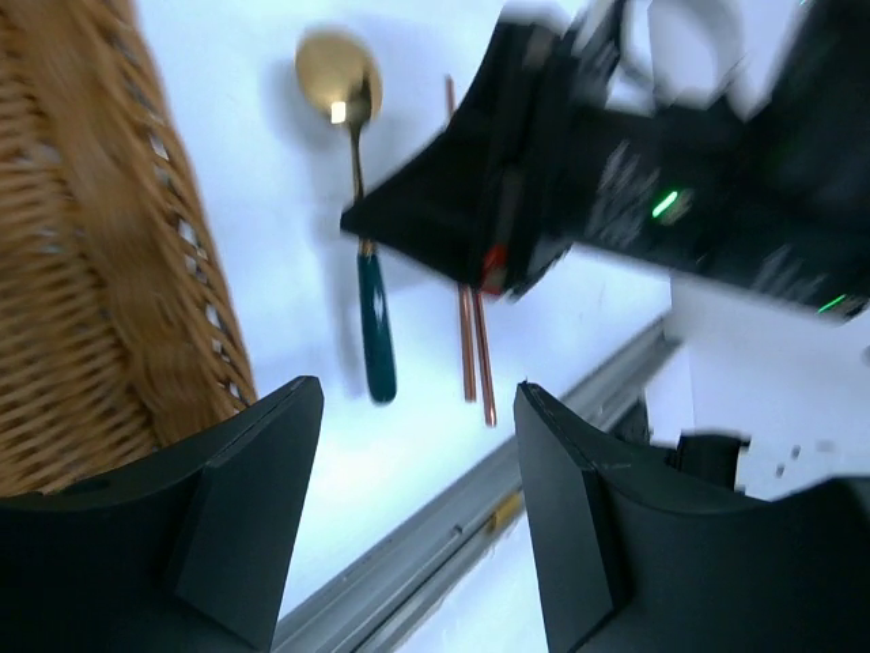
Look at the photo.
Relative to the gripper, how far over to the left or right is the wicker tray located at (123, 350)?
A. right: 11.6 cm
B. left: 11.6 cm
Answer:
B. left: 11.6 cm
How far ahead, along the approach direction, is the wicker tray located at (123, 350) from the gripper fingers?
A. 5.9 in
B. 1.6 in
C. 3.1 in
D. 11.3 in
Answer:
B. 1.6 in
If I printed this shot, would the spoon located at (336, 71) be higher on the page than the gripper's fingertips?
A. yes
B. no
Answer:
A. yes
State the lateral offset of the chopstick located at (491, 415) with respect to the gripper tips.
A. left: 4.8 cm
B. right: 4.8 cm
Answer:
B. right: 4.8 cm
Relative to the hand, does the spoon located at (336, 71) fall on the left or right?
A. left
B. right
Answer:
A. left
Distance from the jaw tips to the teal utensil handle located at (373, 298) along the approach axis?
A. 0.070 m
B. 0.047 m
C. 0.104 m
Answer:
C. 0.104 m
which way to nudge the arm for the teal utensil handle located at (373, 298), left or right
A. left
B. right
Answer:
A. left
